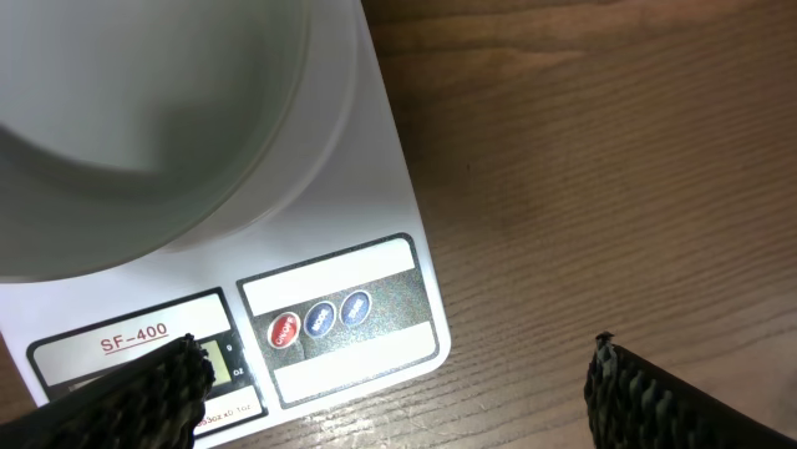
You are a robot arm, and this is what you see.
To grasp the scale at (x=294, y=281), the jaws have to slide left.
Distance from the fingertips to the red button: 2.9 inches.
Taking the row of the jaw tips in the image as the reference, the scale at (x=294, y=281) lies above it.
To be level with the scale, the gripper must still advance 2.3 inches.
